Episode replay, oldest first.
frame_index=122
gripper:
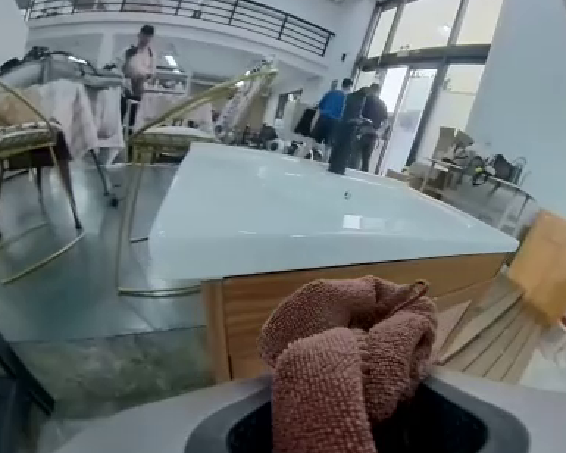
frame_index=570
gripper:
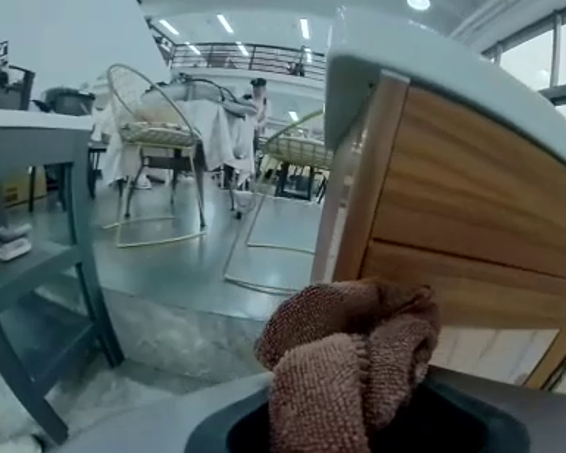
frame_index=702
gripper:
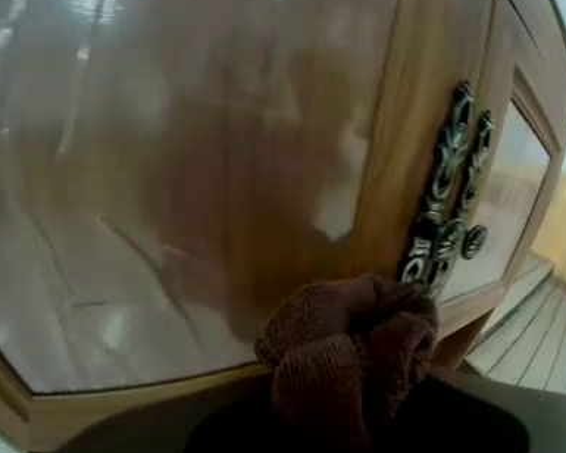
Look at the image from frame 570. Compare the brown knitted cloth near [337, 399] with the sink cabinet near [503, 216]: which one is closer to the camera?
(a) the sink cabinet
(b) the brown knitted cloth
(b) the brown knitted cloth
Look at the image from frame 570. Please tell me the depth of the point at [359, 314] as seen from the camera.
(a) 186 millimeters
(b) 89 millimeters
(b) 89 millimeters
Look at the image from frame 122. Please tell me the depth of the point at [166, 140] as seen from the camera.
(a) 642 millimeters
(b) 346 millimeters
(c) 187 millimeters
(a) 642 millimeters
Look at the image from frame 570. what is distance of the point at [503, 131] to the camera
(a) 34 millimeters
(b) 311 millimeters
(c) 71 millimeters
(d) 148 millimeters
(c) 71 millimeters
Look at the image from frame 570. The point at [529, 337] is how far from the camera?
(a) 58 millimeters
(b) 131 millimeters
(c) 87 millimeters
(c) 87 millimeters
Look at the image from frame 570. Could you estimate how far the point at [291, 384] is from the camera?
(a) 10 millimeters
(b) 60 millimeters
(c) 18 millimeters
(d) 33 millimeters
(b) 60 millimeters
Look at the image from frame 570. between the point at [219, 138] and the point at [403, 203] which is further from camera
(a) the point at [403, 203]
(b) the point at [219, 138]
(b) the point at [219, 138]
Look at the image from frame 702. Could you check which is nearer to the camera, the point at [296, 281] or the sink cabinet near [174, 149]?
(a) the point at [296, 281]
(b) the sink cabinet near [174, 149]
(b) the sink cabinet near [174, 149]
